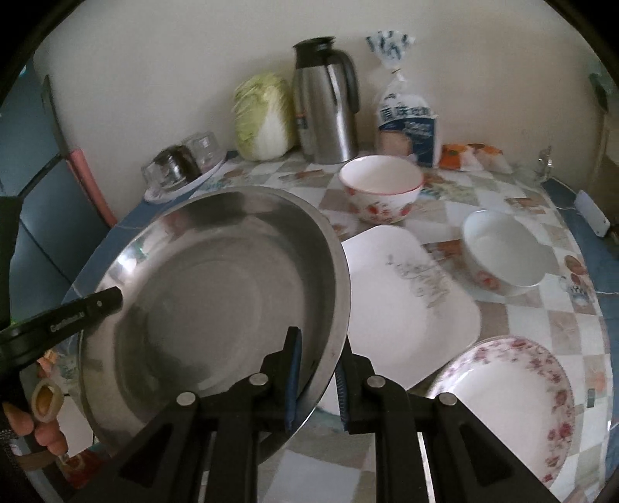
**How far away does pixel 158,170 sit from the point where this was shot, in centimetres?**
48

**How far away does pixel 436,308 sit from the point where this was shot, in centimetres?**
21

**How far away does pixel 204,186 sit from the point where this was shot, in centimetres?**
50

